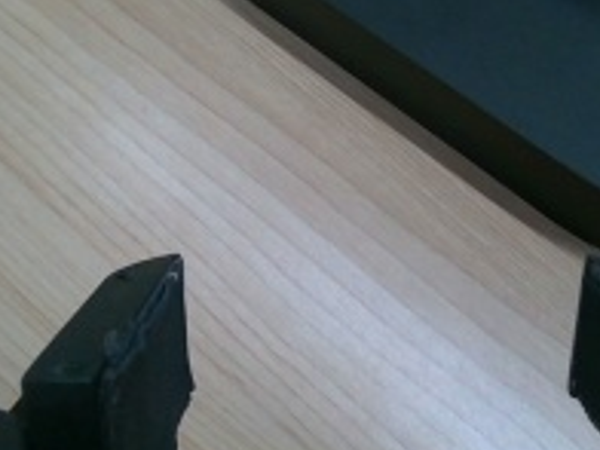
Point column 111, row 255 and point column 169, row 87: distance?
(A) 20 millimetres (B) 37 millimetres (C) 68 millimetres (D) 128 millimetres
(C)
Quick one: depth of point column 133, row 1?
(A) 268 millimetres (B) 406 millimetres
(A)
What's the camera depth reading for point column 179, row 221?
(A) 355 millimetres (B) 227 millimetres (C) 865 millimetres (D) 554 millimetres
(B)
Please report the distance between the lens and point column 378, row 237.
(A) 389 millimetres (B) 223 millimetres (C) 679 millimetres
(B)
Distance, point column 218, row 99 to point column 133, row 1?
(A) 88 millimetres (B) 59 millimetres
(B)
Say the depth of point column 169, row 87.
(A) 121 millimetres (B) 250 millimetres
(B)
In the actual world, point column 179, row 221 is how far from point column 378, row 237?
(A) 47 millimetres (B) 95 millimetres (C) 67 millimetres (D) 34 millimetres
(C)
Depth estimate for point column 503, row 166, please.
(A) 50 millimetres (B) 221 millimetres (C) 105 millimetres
(B)
